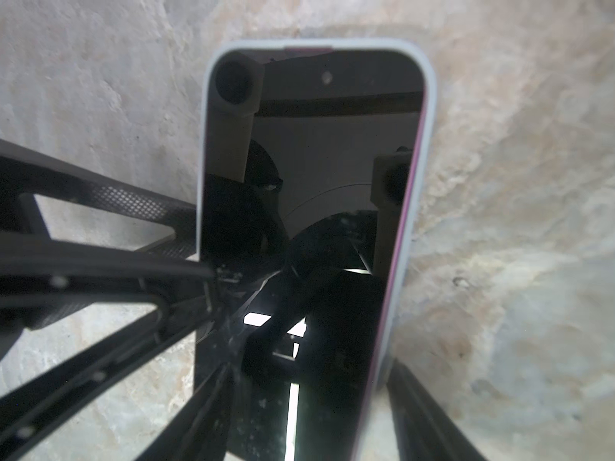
### Shift the hand to face the phone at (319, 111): how much over and up or down, in cm?
0.4 centimeters right / 8.2 centimeters up.

### How much more must the gripper move forward for its fingers to be level with the phone, in cm?
3.2 centimeters.

